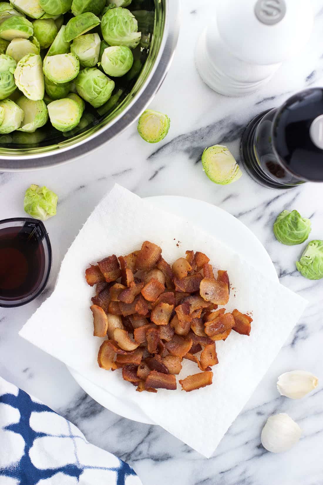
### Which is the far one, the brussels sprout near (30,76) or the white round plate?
the white round plate

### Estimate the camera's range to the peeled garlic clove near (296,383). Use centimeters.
~51.0cm

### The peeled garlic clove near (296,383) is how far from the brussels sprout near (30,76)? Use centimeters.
~32.6cm

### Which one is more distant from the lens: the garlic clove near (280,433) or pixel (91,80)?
the garlic clove near (280,433)

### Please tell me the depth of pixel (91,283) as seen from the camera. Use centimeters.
~46.6cm

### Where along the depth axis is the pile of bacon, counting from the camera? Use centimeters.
~46.4cm

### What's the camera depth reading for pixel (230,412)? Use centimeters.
~47.1cm

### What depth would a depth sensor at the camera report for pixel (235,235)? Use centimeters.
~48.3cm

